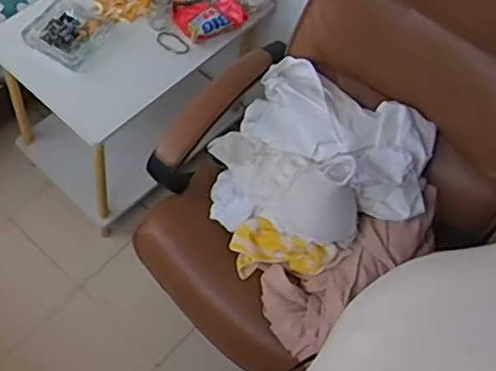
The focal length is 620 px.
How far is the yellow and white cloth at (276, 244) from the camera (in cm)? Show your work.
Edge pixels: (232, 250), (334, 245)
Real size ≈ 18.6 cm
Size in pixels = √((334 − 232)² + (250 − 245)²) = 102 px
Depth = focal length × real size ÷ size in pixels = 620 × 18.6 ÷ 102 = 113.1 cm
